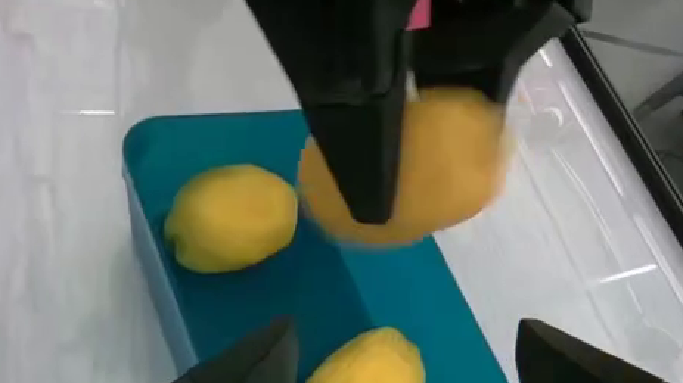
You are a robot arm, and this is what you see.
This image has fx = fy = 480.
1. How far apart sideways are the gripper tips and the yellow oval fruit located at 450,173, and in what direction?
Right 0.5 inches.
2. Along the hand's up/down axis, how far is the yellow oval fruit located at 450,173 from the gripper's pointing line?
Up 1.2 inches.
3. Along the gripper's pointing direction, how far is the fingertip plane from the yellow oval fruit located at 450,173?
1.5 inches.
